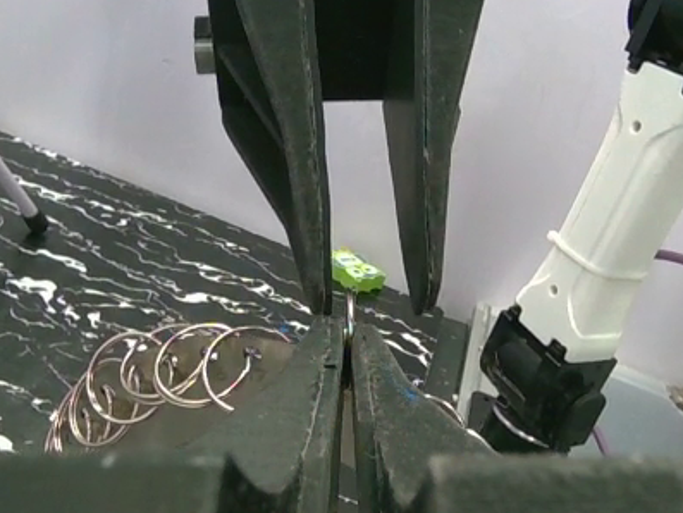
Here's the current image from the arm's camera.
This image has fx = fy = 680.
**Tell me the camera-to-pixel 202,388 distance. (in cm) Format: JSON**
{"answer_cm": 54.6}

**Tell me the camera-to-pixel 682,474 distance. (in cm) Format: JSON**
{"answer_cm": 3.3}

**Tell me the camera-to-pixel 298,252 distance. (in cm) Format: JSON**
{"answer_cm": 16.1}

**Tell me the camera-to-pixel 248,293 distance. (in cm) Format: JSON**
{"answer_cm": 68.9}

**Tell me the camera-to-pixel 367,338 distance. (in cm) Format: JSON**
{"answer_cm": 13.6}

